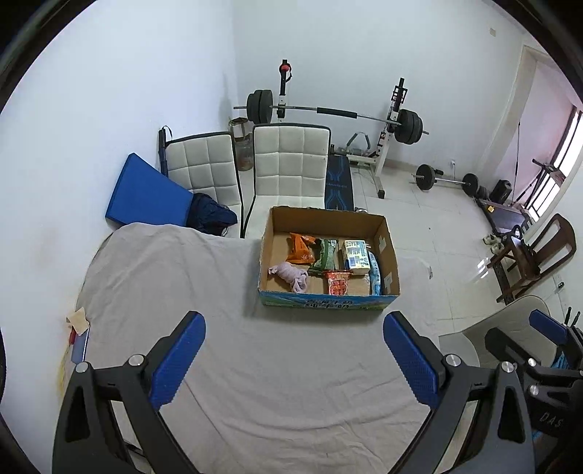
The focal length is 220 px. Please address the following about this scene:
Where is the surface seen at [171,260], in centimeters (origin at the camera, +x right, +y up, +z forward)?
(-37.1, -4.0, 61.3)

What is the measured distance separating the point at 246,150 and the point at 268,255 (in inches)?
68.29

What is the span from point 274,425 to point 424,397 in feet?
1.53

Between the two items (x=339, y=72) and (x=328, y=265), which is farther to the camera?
(x=339, y=72)

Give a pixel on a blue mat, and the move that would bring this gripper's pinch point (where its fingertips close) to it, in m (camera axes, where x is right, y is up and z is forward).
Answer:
(145, 193), offset (-0.621, 0.260, 0.645)

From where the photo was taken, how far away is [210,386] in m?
0.42

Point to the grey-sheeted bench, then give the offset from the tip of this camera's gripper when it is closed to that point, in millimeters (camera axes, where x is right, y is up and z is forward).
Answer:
(225,277), offset (-186, -49, 466)

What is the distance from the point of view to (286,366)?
465 millimetres

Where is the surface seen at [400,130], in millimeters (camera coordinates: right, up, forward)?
(906, 988, 1557)

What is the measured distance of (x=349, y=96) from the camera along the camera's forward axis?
168.1 cm

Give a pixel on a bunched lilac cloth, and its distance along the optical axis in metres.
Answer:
(290, 275), 0.555 metres

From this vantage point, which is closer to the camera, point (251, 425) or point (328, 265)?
point (251, 425)

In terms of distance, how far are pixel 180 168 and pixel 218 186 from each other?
228 millimetres

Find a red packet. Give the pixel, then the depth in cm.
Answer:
(339, 283), 56.3 cm

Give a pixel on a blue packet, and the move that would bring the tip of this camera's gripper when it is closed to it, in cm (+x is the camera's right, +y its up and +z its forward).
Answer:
(375,272), offset (22.7, -3.3, 45.3)

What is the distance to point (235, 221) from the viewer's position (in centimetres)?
111.3

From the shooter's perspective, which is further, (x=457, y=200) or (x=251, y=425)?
(x=457, y=200)

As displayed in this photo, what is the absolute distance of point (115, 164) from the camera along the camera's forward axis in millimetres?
625

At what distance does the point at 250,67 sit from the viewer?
1529 mm

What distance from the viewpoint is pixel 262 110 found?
1.50 m

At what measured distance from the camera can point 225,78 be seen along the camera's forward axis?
1.41m

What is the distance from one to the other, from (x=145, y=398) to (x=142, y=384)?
0.01 metres

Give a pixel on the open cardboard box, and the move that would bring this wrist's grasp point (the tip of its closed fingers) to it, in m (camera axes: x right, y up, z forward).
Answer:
(328, 299), offset (0.078, -0.079, 0.351)
